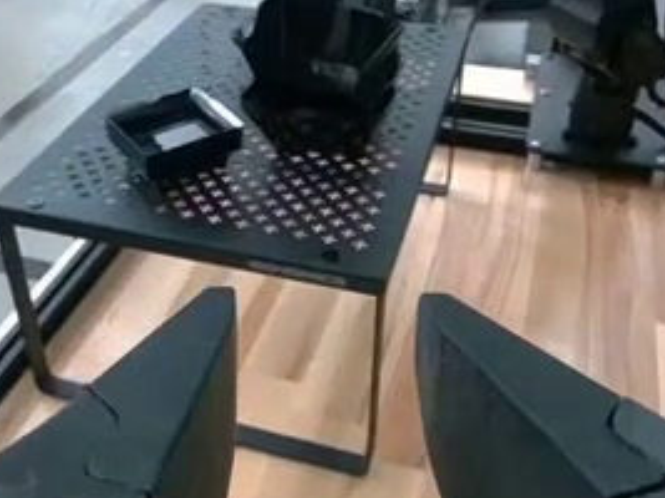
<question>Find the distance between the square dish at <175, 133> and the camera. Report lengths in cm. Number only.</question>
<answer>47.0</answer>
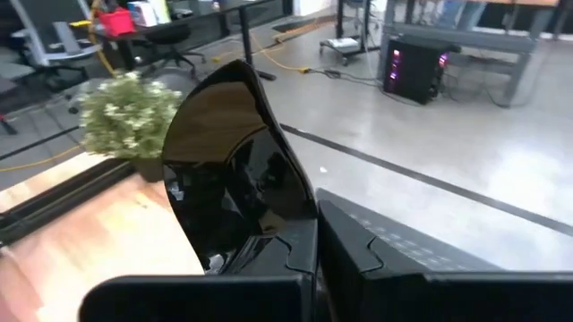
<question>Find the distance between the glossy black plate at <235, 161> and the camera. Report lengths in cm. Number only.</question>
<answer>13.1</answer>
